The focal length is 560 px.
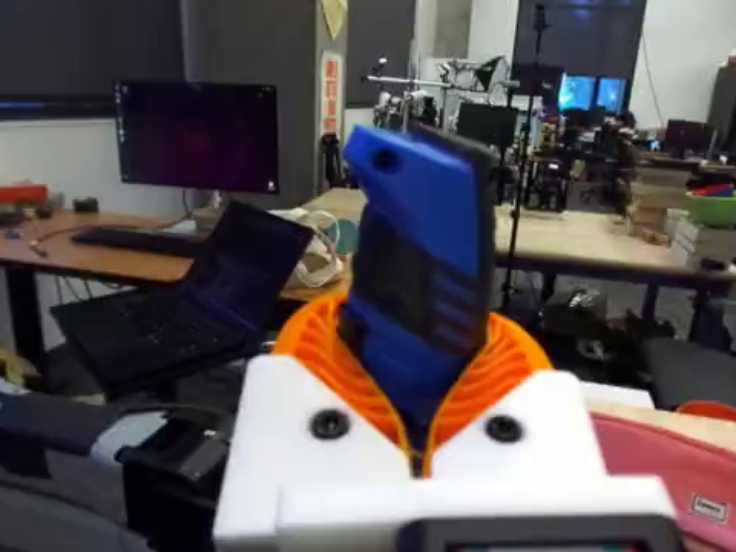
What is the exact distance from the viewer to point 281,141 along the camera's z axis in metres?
2.95

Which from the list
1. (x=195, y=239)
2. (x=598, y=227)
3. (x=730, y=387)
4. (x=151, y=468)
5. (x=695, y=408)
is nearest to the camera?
(x=151, y=468)

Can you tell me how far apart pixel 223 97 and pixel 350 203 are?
2.939 ft

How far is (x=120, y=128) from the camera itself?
1926 millimetres

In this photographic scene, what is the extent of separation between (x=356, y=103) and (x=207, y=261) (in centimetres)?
415.2

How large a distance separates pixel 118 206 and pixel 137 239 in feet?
2.98

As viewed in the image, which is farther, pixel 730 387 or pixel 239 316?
pixel 730 387

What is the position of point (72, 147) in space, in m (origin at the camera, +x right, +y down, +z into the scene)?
(-1.149, -0.502, 2.261)

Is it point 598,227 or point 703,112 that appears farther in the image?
point 703,112

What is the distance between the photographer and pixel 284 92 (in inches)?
112.93

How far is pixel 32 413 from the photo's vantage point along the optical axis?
40.9 centimetres

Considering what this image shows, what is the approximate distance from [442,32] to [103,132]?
4938 mm

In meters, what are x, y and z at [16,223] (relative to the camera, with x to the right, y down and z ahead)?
(-1.117, -0.170, 1.858)

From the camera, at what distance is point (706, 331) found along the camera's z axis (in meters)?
1.94

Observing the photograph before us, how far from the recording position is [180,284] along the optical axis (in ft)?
3.68

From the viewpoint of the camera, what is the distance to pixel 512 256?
2018 mm

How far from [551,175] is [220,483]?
2.64m

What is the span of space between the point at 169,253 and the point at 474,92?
188.98 inches

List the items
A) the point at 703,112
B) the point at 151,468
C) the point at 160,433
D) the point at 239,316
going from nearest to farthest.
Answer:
the point at 151,468 → the point at 160,433 → the point at 239,316 → the point at 703,112

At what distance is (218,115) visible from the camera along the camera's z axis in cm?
178.8

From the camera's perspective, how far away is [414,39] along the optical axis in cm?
548.5

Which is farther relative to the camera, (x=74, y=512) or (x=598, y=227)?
(x=598, y=227)

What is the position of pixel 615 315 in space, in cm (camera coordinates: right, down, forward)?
(128.2, 20.3, 283.4)
